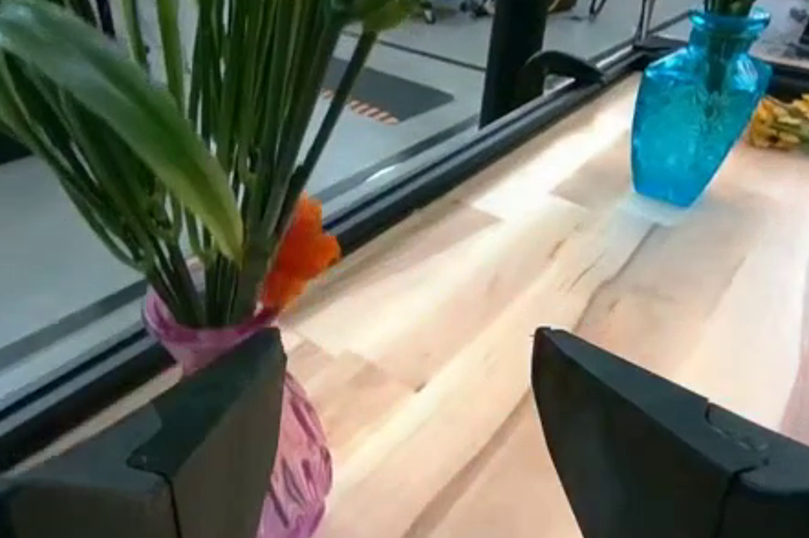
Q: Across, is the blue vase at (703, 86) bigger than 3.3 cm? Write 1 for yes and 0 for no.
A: 1
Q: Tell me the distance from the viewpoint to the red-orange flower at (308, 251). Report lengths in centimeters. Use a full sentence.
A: Along the camera's viewing axis, the red-orange flower at (308, 251) is 14.9 cm out.
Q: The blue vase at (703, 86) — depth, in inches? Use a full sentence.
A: Relative to the camera, the blue vase at (703, 86) sits at a depth of 14.8 in.
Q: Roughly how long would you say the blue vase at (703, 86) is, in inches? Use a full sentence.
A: Physically, the blue vase at (703, 86) is about 5.0 in in length.
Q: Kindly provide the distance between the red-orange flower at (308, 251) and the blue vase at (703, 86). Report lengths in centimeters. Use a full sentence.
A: The Euclidean distance from the red-orange flower at (308, 251) to the blue vase at (703, 86) measures 34.3 cm.
